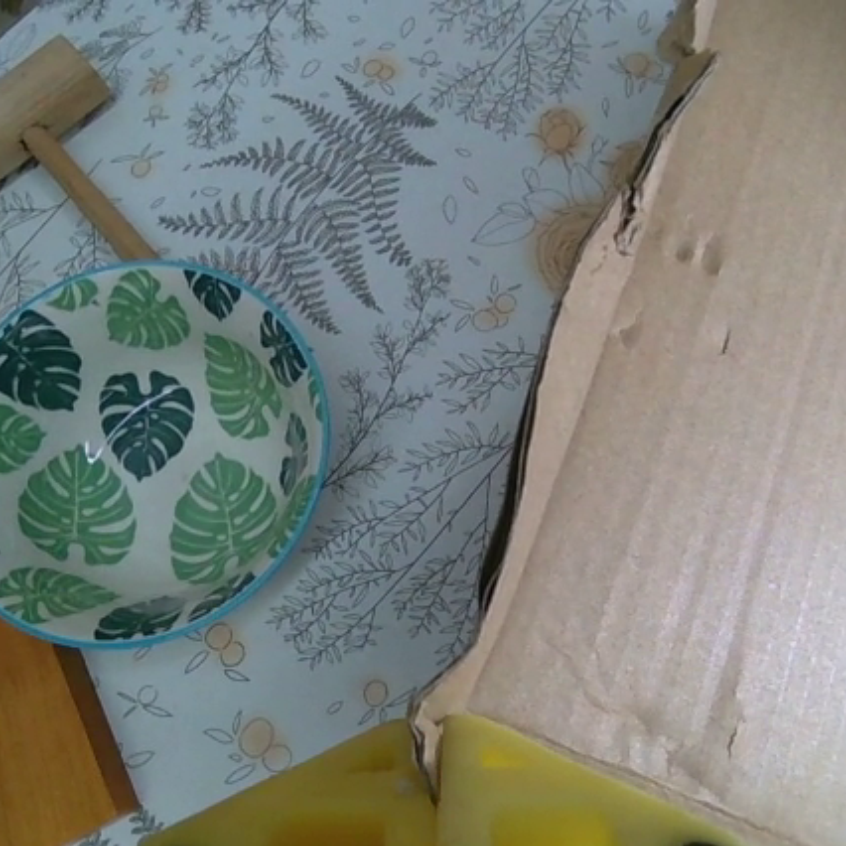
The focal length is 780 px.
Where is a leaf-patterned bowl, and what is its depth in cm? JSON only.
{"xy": [134, 435], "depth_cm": 28.0}
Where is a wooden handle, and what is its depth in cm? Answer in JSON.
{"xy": [116, 229], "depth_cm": 29.8}
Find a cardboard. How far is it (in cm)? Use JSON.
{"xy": [769, 606], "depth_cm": 15.3}
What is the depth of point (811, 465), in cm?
16.1
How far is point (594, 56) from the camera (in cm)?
31.8
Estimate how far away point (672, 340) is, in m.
0.155
